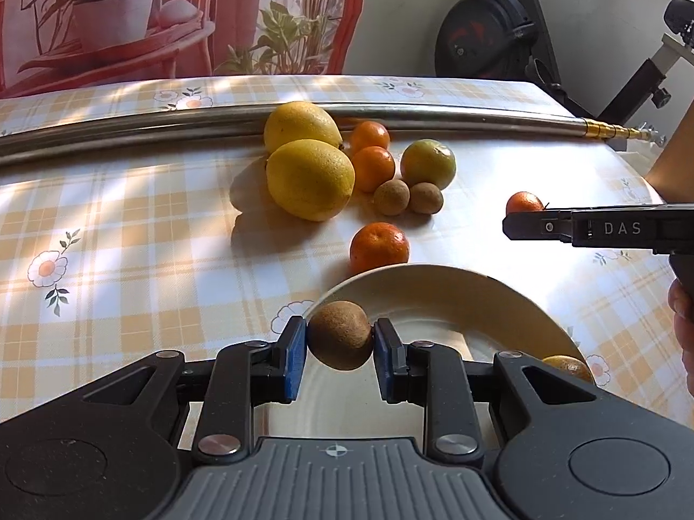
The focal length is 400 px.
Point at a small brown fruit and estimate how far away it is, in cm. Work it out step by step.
Position in the image: (340, 329)
Endpoints: (339, 301), (339, 369)
Span in the image = 369 − 301 = 68 px
Actual span ≈ 2.5 cm
Distance from the camera = focal length × actual span / span in the image = 400 × 2.5 / 68 = 14.7 cm
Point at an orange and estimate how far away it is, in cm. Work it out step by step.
Position in the image: (379, 244)
Endpoints: (350, 251), (406, 238)
Span in the image = √((406 − 350)² + (251 − 238)²) = 57 px
Actual span ≈ 3.7 cm
Distance from the camera = focal length × actual span / span in the image = 400 × 3.7 / 57 = 26.0 cm
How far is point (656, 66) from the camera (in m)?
0.675
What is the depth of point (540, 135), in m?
0.485
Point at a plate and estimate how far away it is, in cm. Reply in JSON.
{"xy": [462, 310], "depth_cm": 24.9}
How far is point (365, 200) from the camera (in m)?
0.323
